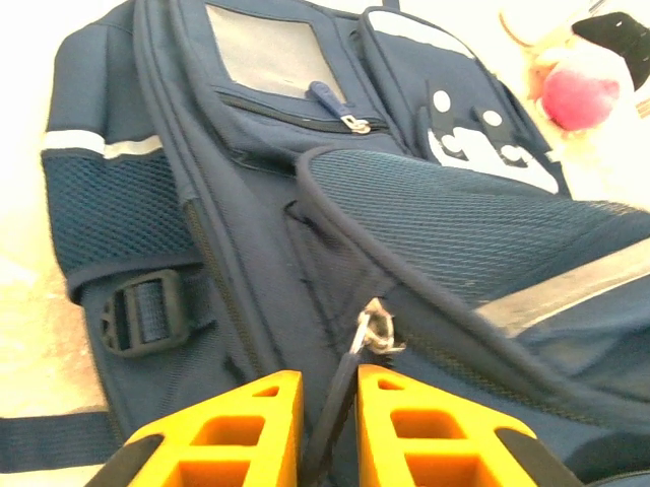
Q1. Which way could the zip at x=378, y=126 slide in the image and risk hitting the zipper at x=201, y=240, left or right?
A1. left

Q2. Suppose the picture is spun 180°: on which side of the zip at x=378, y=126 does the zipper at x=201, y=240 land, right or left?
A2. right

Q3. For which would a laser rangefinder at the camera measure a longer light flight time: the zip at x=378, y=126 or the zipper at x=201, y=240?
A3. the zip

